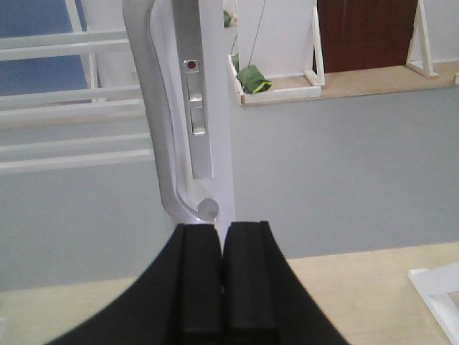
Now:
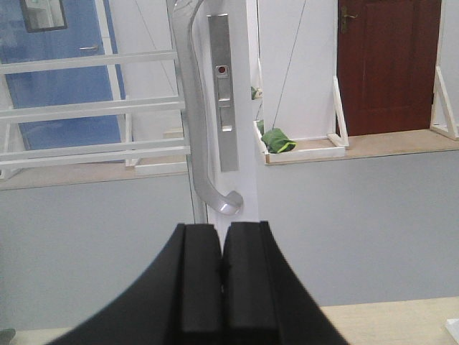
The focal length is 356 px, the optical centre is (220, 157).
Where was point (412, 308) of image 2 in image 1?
[378, 257]
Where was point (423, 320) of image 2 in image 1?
[388, 268]
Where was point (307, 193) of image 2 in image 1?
[281, 137]
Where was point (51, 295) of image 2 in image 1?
[22, 250]
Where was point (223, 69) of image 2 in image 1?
[193, 64]
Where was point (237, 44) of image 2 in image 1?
[211, 33]
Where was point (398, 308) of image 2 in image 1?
[365, 257]
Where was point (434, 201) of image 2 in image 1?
[405, 145]
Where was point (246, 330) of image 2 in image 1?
on the gripper
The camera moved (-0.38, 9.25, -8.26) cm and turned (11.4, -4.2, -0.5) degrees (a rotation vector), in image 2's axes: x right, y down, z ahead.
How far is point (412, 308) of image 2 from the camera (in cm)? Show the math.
In image 1: (378, 257)
Lens distortion: small
Without the rotation = (378, 257) rotated by (-11.4, 4.2, 0.5) degrees = (424, 347)
Disparity in y = 347 - 308 = 39 px
Pixels from centre = 347 - 157 = 190 px
Depth = (focal length * move down - pixels from centre * move ahead) / disparity = (356 * 9.25 - 190 * (-8.26)) / 39 = (3293 - (-1569.4)) / 39 = 4862.4 / 39 = 124.7 cm
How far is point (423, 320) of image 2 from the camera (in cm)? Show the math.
In image 1: (388, 268)
Lens distortion: small
Without the rotation = (388, 268) rotated by (-11.4, 4.2, 0.5) degrees = (437, 361)
Disparity in y = 361 - 320 = 41 px
Pixels from centre = 361 - 157 = 204 px
Depth = (focal length * move down - pixels from centre * move ahead) / disparity = (356 * 9.25 - 204 * (-8.26)) / 41 = (3293 - (-1685.04)) / 41 = 4978.04 / 41 = 121.4 cm
